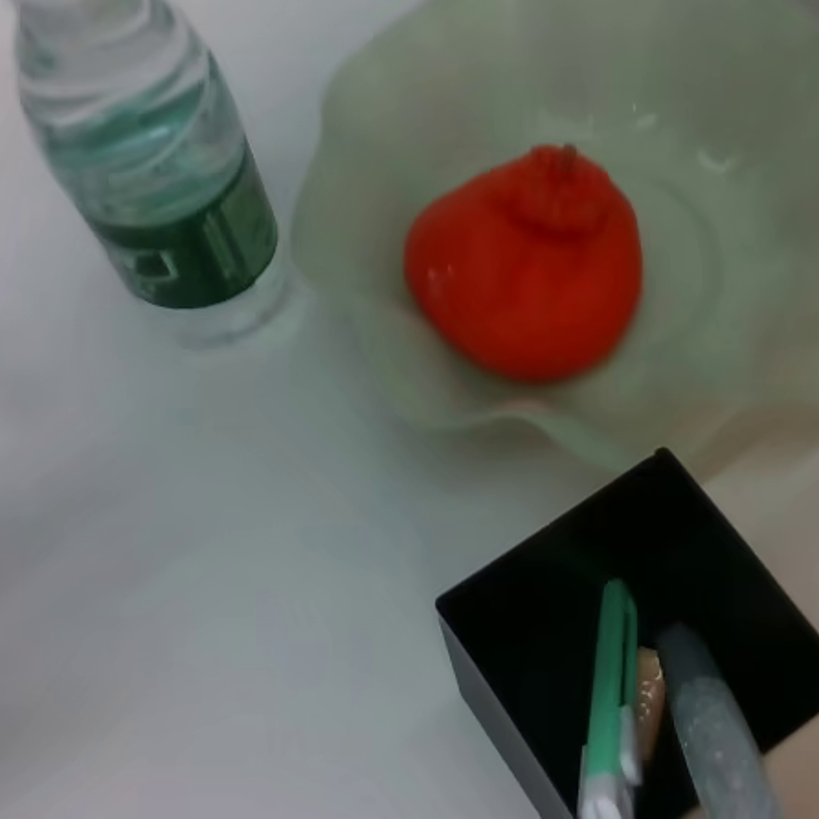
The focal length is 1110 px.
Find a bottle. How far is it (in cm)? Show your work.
Position in the image: (129, 107)
Edges: (50, 162), (225, 86)
Apparent size = sqrt((225 - 50)^2 + (162 - 86)^2) = 191 px
Physical size: about 5.6 cm
Depth = focal length * physical size / apparent size = 1110 * 5.6 / 191 = 32.5 cm
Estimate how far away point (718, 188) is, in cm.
44.2
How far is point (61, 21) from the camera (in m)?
0.294
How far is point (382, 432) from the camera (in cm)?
40.5
